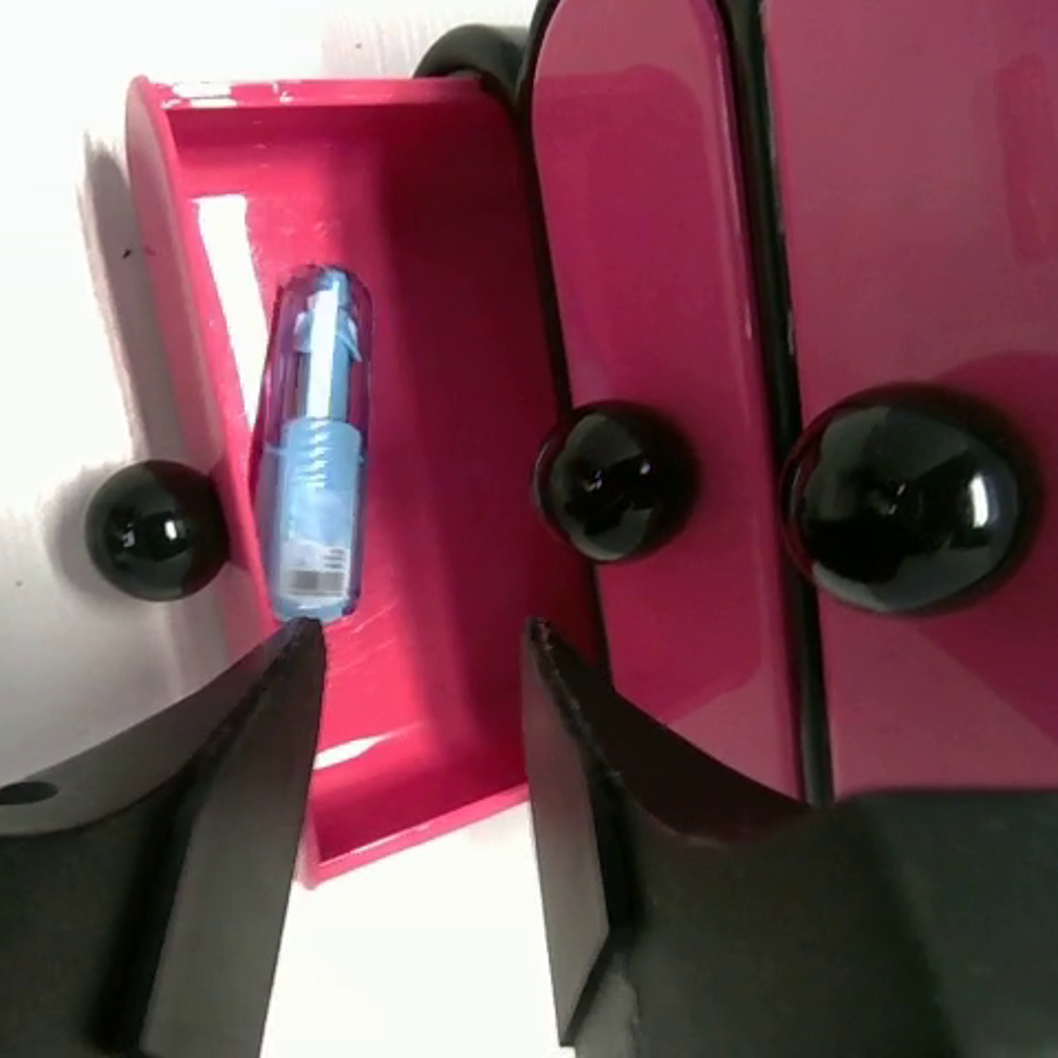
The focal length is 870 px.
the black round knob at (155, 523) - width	1.1 in
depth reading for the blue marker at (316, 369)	7.9 in
